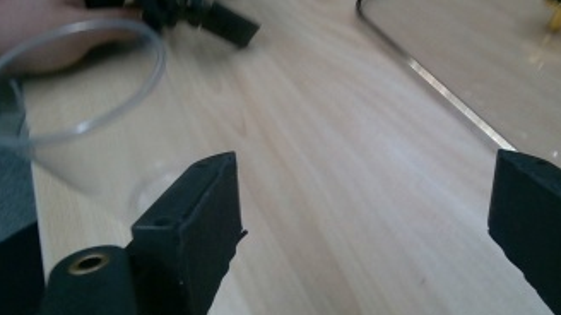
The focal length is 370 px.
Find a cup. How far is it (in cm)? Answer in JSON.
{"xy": [55, 105], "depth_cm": 17.0}
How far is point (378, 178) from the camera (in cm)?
21.4
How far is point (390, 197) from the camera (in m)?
0.206
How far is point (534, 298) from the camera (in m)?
0.169
